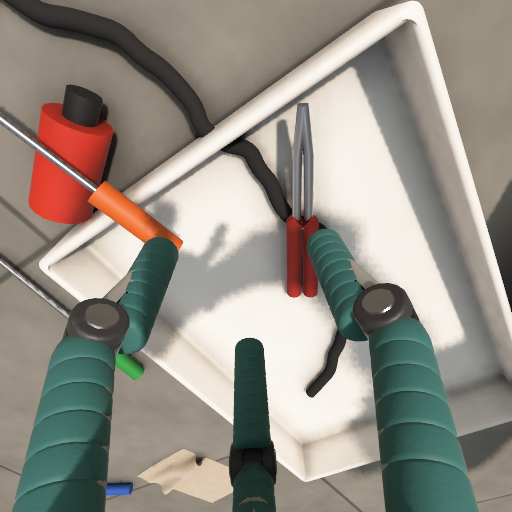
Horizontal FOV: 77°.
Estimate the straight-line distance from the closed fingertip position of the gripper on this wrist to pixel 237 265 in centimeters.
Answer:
26.1

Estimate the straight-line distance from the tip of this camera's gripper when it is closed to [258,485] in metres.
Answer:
0.062

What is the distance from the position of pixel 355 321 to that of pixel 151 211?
0.305 meters

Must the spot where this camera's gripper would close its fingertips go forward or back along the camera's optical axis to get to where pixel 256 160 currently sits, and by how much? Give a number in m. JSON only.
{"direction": "forward", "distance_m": 0.177}

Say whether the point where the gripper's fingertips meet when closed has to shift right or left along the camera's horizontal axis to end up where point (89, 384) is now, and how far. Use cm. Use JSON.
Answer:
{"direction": "left", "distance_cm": 3.0}

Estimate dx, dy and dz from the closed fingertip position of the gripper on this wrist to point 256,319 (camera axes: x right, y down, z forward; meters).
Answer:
(0.005, 0.068, 0.308)

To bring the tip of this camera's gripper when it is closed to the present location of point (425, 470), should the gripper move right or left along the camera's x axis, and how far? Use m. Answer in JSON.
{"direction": "right", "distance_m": 0.031}

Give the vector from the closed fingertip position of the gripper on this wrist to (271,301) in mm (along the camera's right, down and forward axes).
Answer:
(24, 42, 291)

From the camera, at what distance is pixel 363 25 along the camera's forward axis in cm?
24.0

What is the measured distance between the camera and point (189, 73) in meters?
0.289

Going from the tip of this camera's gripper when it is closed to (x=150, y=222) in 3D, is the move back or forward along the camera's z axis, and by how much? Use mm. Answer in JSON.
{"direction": "forward", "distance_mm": 142}

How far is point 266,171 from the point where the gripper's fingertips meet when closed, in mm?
210

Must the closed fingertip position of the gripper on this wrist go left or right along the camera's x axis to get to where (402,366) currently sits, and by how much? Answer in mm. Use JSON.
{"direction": "right", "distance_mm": 34}

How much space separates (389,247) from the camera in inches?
14.88

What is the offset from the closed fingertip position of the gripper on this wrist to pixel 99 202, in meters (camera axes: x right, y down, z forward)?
(-0.119, -0.059, 0.125)

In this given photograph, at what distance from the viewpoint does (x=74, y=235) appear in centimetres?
30.2

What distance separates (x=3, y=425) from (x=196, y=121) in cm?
65.5

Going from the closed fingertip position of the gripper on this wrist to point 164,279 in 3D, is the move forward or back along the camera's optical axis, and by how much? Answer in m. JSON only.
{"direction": "back", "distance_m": 0.022}

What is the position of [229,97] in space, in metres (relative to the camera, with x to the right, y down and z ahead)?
(-0.025, -0.147, 0.300)

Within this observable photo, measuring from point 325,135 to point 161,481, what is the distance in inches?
30.32
